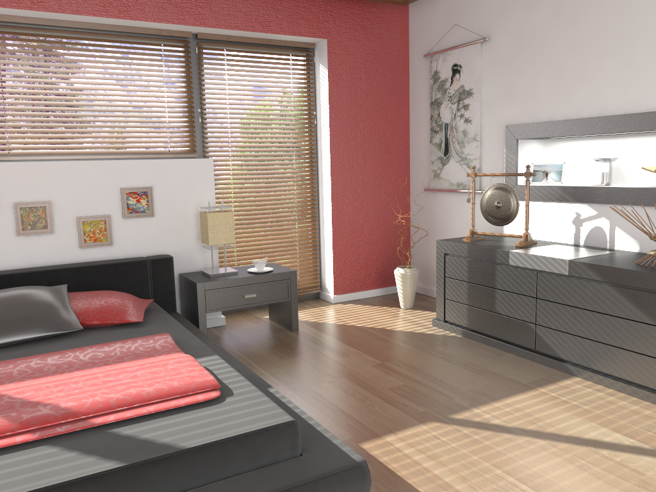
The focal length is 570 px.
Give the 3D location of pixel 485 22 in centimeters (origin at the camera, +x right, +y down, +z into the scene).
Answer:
(112, -159, 405)

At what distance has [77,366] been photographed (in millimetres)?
2350

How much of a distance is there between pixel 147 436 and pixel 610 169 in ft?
9.87

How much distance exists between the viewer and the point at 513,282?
3.31m

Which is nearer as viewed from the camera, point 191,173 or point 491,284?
point 491,284

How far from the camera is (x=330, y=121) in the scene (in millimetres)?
4506

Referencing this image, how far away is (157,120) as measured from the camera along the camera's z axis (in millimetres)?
4033

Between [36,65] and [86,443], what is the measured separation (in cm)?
280

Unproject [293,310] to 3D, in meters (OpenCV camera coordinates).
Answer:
(-0.24, 0.44, 3.91)

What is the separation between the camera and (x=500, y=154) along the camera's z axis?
13.3ft

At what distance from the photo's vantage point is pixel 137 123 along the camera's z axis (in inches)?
158

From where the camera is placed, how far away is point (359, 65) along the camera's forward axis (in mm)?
4584

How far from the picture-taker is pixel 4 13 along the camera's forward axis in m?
3.47

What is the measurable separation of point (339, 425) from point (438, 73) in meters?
3.05

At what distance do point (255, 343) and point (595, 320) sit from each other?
6.62 feet

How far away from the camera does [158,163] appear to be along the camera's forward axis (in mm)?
3787

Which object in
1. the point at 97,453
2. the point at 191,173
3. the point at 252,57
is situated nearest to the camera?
the point at 97,453

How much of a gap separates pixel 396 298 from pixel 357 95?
1.71 metres

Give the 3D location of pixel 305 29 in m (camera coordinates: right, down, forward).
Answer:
(-0.17, -1.64, 4.32)

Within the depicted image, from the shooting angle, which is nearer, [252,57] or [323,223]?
[252,57]

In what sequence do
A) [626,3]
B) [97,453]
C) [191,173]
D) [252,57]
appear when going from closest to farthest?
[97,453] → [626,3] → [191,173] → [252,57]

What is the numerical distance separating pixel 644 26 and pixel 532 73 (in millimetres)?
765
